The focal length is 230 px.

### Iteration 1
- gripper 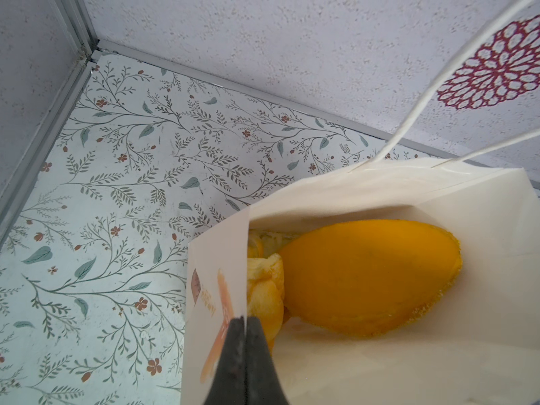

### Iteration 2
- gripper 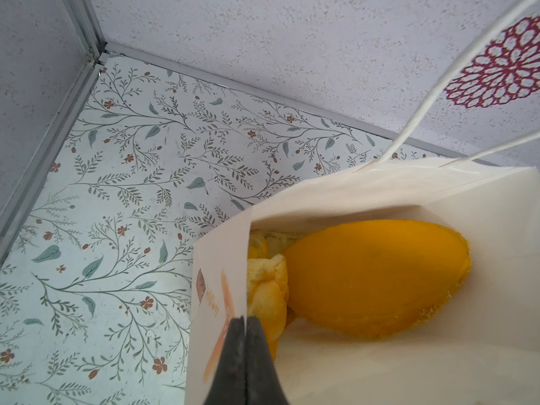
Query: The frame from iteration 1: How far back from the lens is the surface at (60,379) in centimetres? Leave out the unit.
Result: 24.9
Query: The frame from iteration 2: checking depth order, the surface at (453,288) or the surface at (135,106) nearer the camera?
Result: surface at (453,288)
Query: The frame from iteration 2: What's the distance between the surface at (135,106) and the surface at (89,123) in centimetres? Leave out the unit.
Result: 8.1
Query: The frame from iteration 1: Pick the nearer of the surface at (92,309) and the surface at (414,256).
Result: surface at (414,256)
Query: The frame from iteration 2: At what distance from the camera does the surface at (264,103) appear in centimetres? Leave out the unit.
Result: 46.7
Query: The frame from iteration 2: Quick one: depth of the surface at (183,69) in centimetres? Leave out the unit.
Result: 43.8
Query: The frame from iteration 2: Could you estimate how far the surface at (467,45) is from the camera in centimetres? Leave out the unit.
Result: 40.4
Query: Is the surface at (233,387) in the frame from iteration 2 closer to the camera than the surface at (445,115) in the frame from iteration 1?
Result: Yes.
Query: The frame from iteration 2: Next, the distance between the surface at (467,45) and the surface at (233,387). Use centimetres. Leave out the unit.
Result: 55.1
